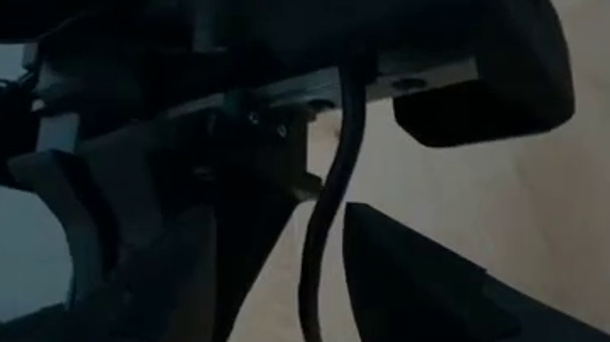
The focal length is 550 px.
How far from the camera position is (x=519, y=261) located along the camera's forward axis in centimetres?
26.3

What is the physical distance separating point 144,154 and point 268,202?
1.41 inches

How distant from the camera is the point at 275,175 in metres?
0.135

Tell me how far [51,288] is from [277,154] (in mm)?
1861

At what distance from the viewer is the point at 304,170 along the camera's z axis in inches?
5.71

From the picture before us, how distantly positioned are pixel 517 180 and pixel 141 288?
24.5cm

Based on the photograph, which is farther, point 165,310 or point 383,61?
point 383,61

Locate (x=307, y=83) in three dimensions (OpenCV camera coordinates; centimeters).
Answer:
(0.0, -1.8, 11.6)

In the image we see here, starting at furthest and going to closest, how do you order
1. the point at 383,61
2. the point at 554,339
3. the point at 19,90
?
the point at 19,90, the point at 383,61, the point at 554,339

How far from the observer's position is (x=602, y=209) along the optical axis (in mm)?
255

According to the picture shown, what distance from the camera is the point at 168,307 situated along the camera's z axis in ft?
0.210

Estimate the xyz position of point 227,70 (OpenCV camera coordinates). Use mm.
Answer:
(-18, -24, 126)

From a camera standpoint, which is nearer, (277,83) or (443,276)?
(443,276)

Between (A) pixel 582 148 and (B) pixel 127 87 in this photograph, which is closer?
(B) pixel 127 87

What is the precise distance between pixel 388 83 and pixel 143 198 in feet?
0.203

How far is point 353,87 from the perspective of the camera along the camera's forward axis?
0.358 feet

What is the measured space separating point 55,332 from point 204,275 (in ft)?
0.098

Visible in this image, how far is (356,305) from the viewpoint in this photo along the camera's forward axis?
101 millimetres

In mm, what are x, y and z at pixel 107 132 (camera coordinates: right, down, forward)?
(-51, -10, 136)

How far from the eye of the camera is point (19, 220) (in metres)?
2.106

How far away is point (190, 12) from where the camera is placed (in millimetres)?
132

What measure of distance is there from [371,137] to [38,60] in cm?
22.8

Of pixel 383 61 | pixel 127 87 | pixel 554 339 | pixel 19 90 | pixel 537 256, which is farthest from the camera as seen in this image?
pixel 537 256
